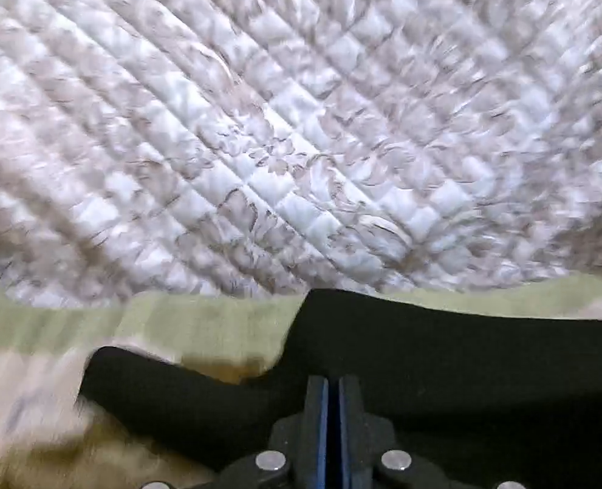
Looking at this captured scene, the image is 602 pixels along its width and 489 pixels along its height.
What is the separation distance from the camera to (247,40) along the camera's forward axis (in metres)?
0.298

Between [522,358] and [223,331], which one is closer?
[522,358]

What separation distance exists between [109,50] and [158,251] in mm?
198

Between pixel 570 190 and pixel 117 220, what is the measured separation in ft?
1.598

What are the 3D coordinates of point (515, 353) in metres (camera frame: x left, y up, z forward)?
(-0.081, -0.040, 0.120)

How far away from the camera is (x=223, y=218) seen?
1.065 feet

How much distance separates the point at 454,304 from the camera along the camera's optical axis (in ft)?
1.067

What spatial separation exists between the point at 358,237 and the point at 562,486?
10.40 inches

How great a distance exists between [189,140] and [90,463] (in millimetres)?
260

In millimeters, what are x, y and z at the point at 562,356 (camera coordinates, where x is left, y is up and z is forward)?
(-102, -41, 114)

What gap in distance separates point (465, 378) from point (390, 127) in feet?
0.860

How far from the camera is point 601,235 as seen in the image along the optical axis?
394 mm

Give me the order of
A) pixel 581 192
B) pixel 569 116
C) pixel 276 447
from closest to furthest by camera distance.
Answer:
1. pixel 276 447
2. pixel 569 116
3. pixel 581 192

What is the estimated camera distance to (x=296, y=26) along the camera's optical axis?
29.7 centimetres

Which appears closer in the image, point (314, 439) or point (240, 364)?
point (314, 439)

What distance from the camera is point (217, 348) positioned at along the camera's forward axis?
0.909 feet

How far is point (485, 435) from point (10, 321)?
385 millimetres

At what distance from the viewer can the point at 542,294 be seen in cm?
33.9

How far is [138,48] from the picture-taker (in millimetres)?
282

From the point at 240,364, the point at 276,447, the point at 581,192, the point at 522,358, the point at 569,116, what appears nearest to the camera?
the point at 276,447

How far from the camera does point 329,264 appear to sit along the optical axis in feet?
1.135

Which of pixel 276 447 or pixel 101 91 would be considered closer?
pixel 276 447

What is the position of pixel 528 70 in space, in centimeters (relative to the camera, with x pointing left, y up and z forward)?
(-21.5, 17.9, 28.6)
